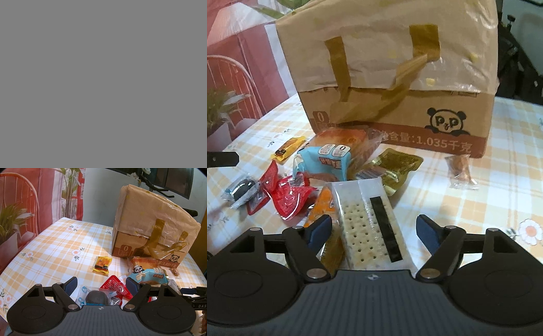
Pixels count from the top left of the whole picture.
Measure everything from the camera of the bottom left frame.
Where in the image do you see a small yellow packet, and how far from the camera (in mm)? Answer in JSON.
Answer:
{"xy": [102, 264], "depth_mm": 266}

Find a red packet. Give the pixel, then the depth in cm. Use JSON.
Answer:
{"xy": [116, 287], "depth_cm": 21.1}

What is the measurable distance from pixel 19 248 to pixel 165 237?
0.540 m

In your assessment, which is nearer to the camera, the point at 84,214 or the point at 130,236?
the point at 130,236

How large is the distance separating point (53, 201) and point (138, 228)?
0.462 m

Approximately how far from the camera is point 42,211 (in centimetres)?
37.7

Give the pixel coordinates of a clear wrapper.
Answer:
(96, 297)

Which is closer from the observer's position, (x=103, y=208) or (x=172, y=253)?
(x=172, y=253)

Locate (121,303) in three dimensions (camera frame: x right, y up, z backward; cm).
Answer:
(4.6, -10.8, -19.4)

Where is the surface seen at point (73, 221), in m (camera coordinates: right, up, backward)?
(-0.152, 0.189, -0.501)

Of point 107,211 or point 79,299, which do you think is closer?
point 79,299

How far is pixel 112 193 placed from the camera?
116.7 cm

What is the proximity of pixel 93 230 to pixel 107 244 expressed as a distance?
120 millimetres

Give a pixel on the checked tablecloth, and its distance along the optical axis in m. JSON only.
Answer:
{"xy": [52, 248], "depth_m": 0.304}

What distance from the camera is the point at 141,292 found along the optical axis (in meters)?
0.078

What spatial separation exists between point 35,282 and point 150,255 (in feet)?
1.138

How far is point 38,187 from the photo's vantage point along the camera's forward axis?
271mm

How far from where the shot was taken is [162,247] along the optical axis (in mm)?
256

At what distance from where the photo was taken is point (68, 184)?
46.5 cm

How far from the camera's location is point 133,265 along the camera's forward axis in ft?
0.830

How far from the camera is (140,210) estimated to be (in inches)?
8.35
